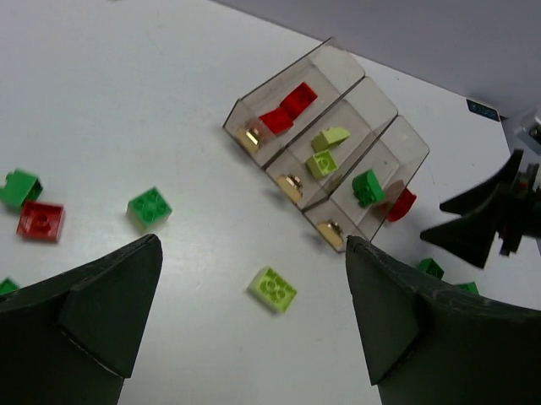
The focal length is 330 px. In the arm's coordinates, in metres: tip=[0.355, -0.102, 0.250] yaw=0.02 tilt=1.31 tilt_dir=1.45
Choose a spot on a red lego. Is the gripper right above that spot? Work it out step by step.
Red lego: at (40, 223)
Going straight down, the gripper lands at: (160, 299)
Offset right in the picture ≈ -0.122 m
Offset up in the picture ≈ 0.060 m
Picture right, in the arm's axes = (cos(yaw), sin(yaw)) = (cos(0.02), sin(0.02)) = (1.000, 0.020)
Picture up, in the arm's axes = (-sin(yaw), cos(yaw)) = (-0.020, 1.000)
Move = offset right · picture right + offset up · picture up = -0.122 · (1.000, 0.020) + 0.060 · (-0.020, 1.000) = (-0.123, 0.058) m
Target = tip + move = (0.355, -0.102) + (-0.123, 0.058) = (0.232, -0.044) m
Distance to move = √((-0.123)² + 0.058²) = 0.136 m
Lined up (within 0.02 m)? 0.136 ≥ 0.02, so no
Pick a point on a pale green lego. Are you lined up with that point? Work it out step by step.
Pale green lego: at (269, 287)
Going straight down, the gripper lands at: (160, 299)
Offset right in the picture ≈ 0.119 m
Offset up in the picture ≈ 0.018 m
Picture right, in the arm's axes = (cos(yaw), sin(yaw)) = (cos(0.02), sin(0.02)) = (1.000, 0.020)
Picture up, in the arm's axes = (-sin(yaw), cos(yaw)) = (-0.020, 1.000)
Move = offset right · picture right + offset up · picture up = 0.119 · (1.000, 0.020) + 0.018 · (-0.020, 1.000) = (0.119, 0.020) m
Target = tip + move = (0.355, -0.102) + (0.119, 0.020) = (0.474, -0.082) m
Distance to move = √(0.119² + 0.020²) = 0.121 m
Lined up (within 0.02 m)? 0.121 ≥ 0.02, so no
